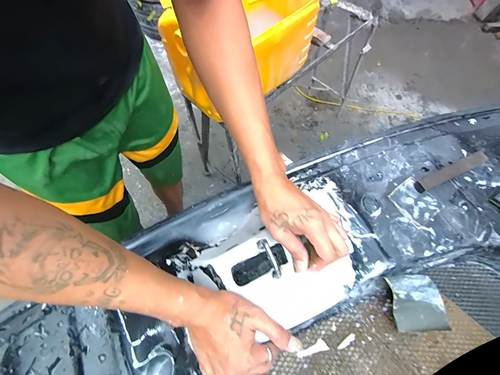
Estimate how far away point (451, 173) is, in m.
0.407
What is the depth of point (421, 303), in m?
0.352
